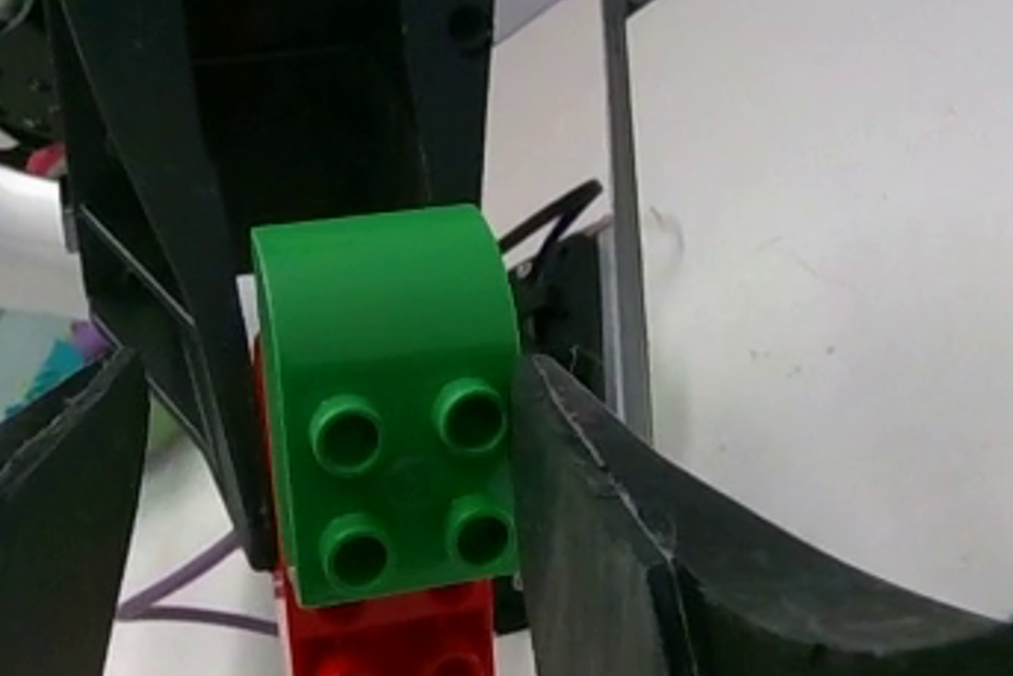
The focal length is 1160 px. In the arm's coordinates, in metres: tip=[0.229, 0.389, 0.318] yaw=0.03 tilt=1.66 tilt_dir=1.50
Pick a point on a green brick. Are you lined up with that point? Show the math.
Green brick: pixel (391, 338)
Where the gripper would land if lowered straight down: (323, 374)
Offset right in the picture ≈ 0.008 m
Offset up in the picture ≈ 0.003 m
Picture right, in the arm's axes = (cos(yaw), sin(yaw)) = (cos(0.03), sin(0.03)) = (1.000, 0.030)
Picture up, in the arm's axes = (-sin(yaw), cos(yaw)) = (-0.030, 1.000)
Move = offset right × picture right + offset up × picture up = 0.008 × (1.000, 0.030) + 0.003 × (-0.030, 1.000) = (0.008, 0.003) m
New position = tip + move = (0.229, 0.389) + (0.008, 0.003) = (0.237, 0.392) m
Length of the move = √(0.008² + 0.003²) = 0.009 m
Lined up (within 0.02 m)? 0.009 < 0.02, so yes
